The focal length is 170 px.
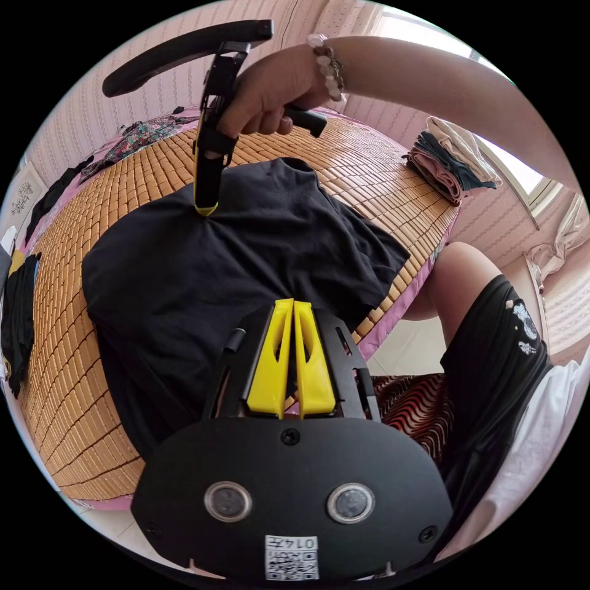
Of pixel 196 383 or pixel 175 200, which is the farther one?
pixel 175 200

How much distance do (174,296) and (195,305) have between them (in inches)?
1.04

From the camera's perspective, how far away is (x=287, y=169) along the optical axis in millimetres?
254

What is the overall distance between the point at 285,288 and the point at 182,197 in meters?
0.212

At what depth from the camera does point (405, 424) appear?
250 mm

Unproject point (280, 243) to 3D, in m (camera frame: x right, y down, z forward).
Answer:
(-0.021, -0.070, 0.208)

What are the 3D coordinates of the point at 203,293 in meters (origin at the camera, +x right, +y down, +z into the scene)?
(-0.104, -0.007, 0.174)

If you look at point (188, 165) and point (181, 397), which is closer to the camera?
point (181, 397)

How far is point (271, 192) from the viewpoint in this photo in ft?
0.765

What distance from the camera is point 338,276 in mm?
204

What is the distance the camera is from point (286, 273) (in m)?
0.200

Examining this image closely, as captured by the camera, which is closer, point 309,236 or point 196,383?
point 196,383

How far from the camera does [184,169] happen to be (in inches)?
10.91

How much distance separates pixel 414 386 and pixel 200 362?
0.441 meters

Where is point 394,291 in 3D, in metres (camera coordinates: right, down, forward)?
(0.144, -0.014, 0.232)

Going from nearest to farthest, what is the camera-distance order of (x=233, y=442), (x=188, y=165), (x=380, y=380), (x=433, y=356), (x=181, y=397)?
1. (x=233, y=442)
2. (x=181, y=397)
3. (x=188, y=165)
4. (x=380, y=380)
5. (x=433, y=356)

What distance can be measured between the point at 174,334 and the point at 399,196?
537mm

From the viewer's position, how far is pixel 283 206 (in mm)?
230

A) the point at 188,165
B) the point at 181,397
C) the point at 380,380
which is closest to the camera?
the point at 181,397

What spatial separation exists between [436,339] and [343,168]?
1.185 m

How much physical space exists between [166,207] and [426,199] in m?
0.678

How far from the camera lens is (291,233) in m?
0.216

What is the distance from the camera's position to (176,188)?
0.814 feet
